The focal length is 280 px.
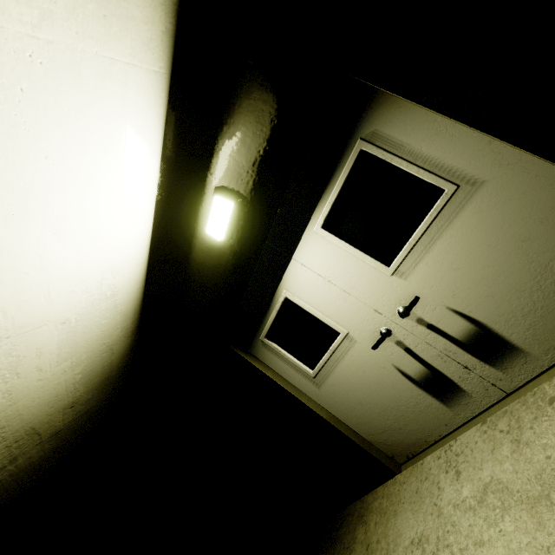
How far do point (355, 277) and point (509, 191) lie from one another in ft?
4.01

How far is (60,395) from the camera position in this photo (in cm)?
305

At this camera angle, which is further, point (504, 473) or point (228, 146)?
point (228, 146)

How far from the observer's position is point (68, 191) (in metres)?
1.92

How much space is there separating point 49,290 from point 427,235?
3.01 m

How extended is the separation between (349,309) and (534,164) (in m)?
1.65

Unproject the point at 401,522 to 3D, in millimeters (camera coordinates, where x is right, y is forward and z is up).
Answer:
(1131, 2521, -2226)

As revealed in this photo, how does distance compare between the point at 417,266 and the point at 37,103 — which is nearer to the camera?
the point at 37,103

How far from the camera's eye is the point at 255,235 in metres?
2.72

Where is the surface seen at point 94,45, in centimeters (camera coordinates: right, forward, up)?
(-105, 160, 134)

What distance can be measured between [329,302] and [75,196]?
226cm

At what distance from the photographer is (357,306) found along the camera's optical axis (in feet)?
8.62

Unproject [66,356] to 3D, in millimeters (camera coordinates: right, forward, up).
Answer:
(-2134, 2805, -802)

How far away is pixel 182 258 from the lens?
131 inches

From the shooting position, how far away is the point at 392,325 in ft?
8.32

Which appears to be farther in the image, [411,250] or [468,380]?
[468,380]

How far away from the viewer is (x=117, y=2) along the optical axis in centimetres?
158

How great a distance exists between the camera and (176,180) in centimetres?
274

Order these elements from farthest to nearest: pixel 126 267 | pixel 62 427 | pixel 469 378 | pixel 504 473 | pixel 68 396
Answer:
pixel 62 427 → pixel 68 396 → pixel 126 267 → pixel 469 378 → pixel 504 473

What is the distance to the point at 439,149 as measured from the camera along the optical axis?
1.90m

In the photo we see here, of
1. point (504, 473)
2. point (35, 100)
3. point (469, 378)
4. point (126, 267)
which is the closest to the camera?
point (35, 100)

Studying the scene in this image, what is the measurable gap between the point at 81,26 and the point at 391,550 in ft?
14.4

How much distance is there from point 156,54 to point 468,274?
2747 millimetres
